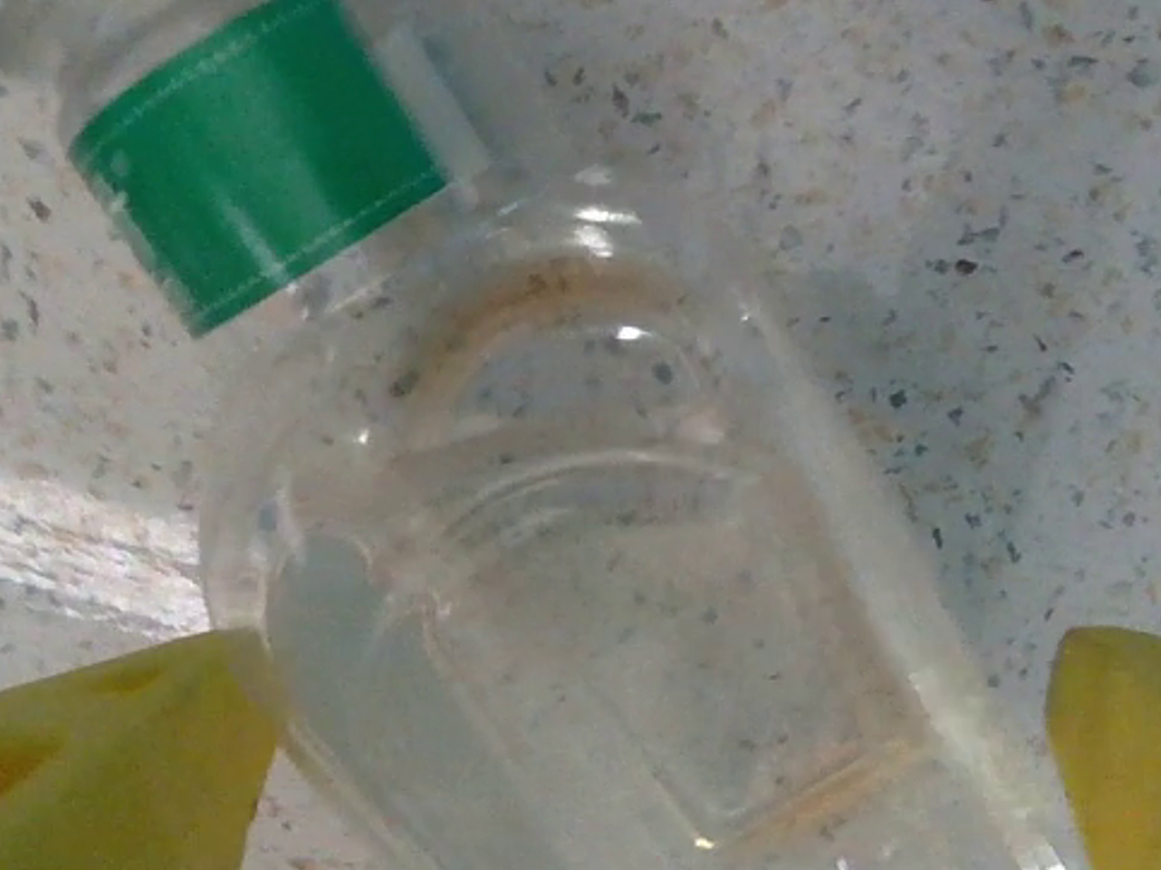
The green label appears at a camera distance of 7 cm.
